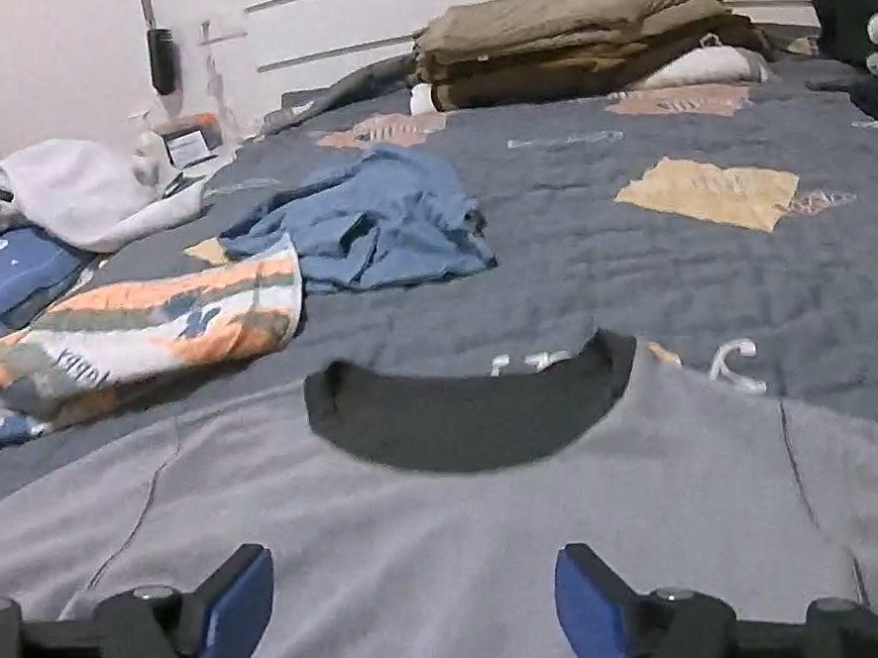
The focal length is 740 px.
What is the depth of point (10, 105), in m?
2.081
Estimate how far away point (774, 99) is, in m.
1.104
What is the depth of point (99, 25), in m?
1.876
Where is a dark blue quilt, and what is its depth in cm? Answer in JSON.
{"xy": [869, 293], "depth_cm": 50.9}
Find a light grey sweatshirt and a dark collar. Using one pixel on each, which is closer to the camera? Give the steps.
Light grey sweatshirt: at (475, 541), depth ~ 36.7 cm
Dark collar: at (475, 412), depth ~ 47.7 cm
Compare the depths: 36.7 < 47.7
Answer: light grey sweatshirt
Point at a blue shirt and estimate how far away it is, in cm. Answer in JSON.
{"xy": [365, 224], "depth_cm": 76.1}
